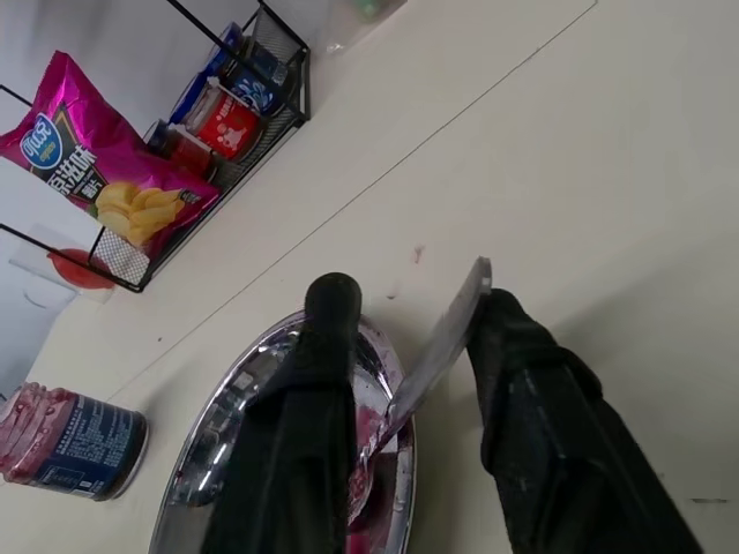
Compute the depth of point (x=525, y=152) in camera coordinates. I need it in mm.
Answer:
184mm
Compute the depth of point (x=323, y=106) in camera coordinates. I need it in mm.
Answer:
399mm
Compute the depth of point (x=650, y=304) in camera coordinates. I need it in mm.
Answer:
119mm
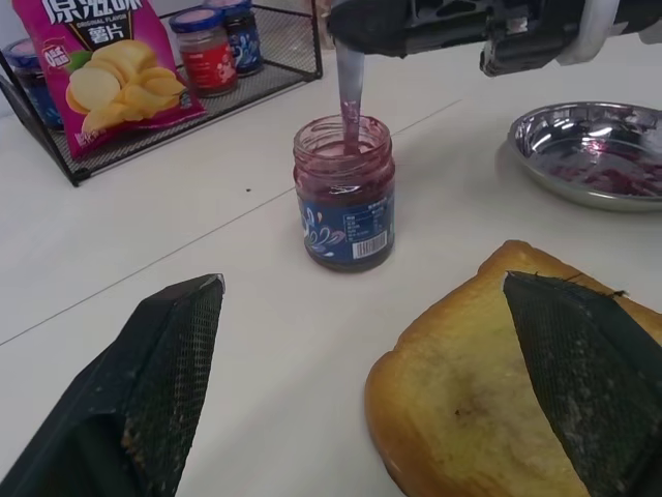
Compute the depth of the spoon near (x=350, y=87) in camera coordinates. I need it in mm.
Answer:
229mm
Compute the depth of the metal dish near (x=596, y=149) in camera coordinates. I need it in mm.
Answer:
324mm
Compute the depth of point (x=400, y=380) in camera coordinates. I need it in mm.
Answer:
180mm
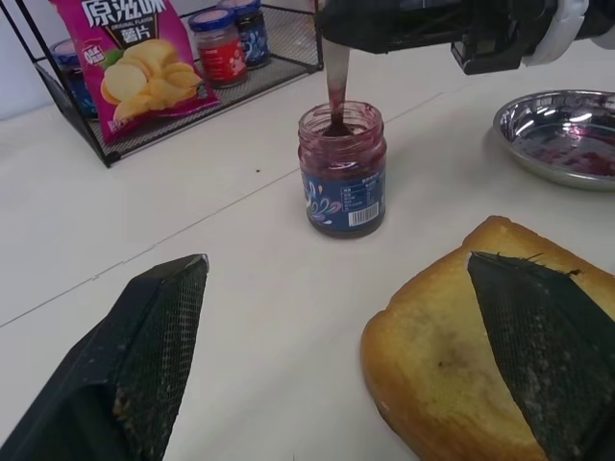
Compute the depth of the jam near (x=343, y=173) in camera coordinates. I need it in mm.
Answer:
231mm
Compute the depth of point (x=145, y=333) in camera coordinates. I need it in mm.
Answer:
65mm
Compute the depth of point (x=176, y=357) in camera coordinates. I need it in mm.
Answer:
78mm
